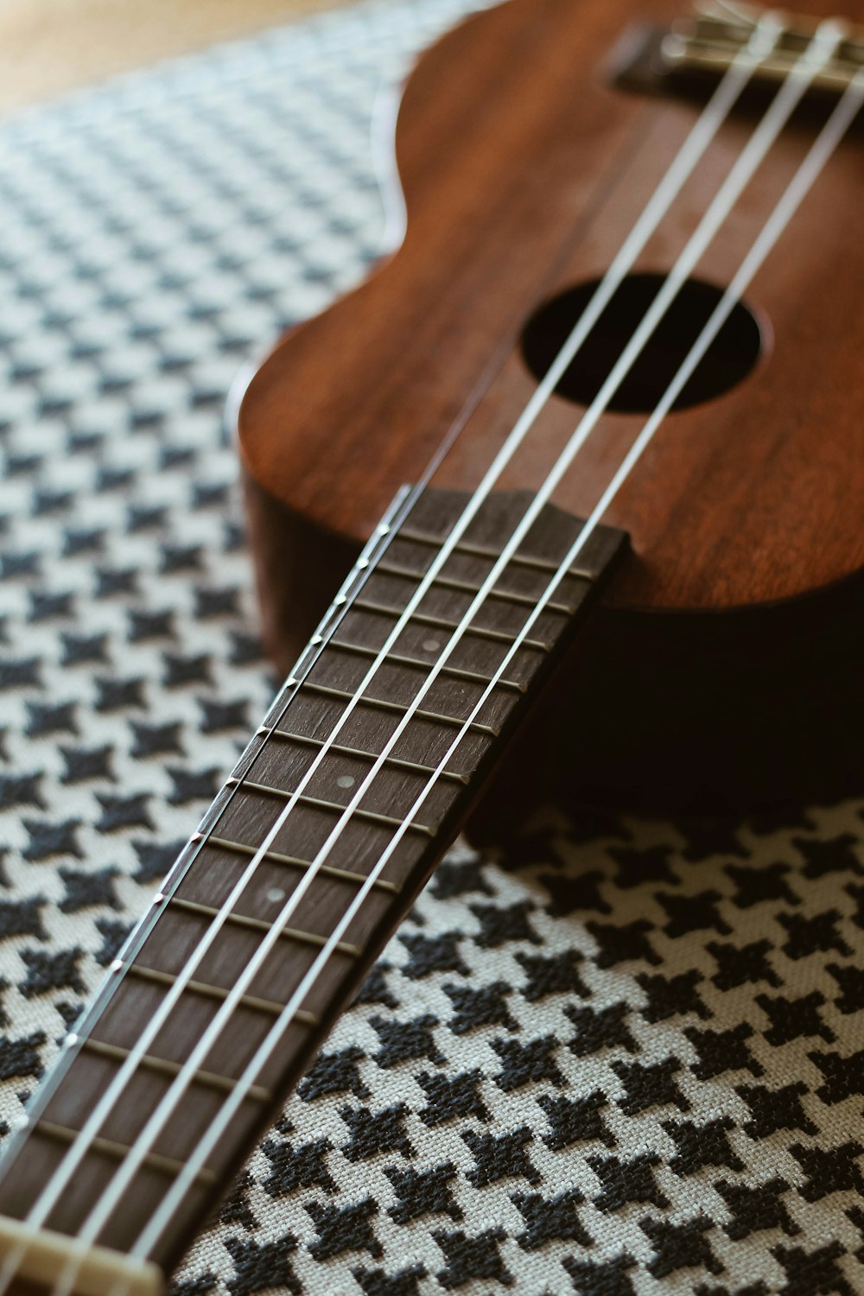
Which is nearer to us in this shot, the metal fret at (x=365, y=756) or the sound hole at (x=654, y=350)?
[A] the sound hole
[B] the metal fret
[B] the metal fret
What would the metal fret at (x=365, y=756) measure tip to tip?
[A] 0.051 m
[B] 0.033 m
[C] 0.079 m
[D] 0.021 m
[B] 0.033 m
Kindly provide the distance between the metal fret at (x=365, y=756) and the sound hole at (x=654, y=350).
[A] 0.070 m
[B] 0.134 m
[B] 0.134 m
